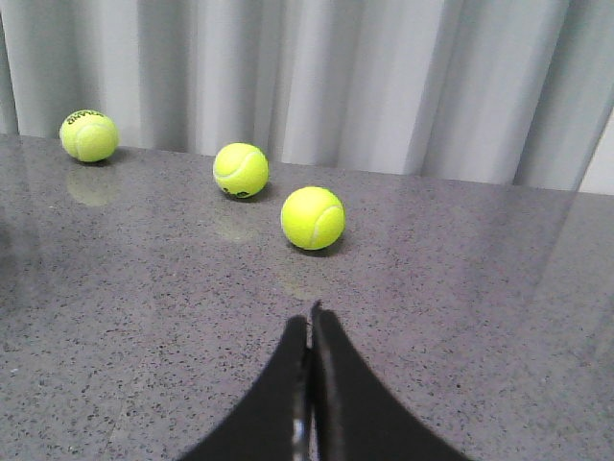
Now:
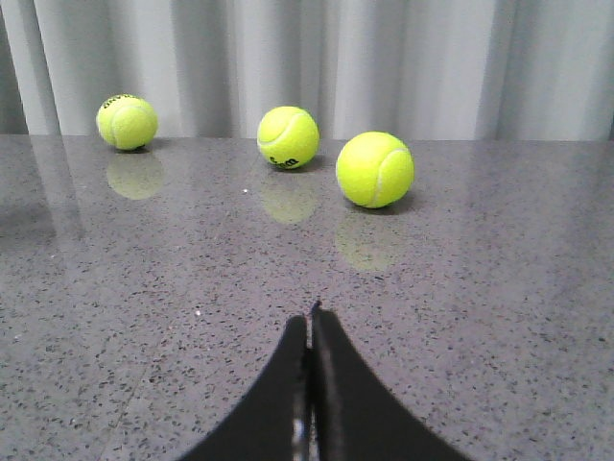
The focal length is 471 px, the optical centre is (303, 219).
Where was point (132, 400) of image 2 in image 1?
[114, 430]
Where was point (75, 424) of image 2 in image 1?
[72, 451]
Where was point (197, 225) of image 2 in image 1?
[158, 259]
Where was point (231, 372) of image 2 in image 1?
[189, 408]
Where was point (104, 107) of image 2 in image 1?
[68, 122]
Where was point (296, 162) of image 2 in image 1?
[247, 194]
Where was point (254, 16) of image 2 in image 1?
[217, 48]
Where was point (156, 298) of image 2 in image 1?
[127, 336]
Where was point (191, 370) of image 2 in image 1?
[158, 405]
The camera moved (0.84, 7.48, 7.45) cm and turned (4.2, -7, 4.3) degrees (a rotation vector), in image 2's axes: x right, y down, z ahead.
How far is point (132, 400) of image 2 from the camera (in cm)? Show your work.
Match in image 1: (114, 430)
Lens distortion: small
Without the rotation = (114, 430) rotated by (-4.2, 7, -4.3) degrees = (190, 475)
Shift in y = 475 - 400 = 75 px
Pixels from centre = 475 - 219 = 256 px
Depth = (focal length * move down - pixels from centre * move ahead) / shift = (471 * 7.48 - 256 * 7.45) / 75 = (3523.08 - 1907.2) / 75 = 1615.88 / 75 = 21.5 cm
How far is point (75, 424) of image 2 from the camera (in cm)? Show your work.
Match in image 1: (72, 451)
Lens distortion: small
Without the rotation = (72, 451) rotated by (-4.2, 7, -4.3) degrees = (151, 497)
Shift in x = 151 - 75 = 76 px
Pixels from centre = 151 - 303 = -152 px
Depth = (focal length * move right - pixels from centre * move ahead) / shift = (471 * 0.84 - (-152) * 7.45) / 76 = (395.64 - (-1132.4)) / 76 = 1528.04 / 76 = 20.1 cm
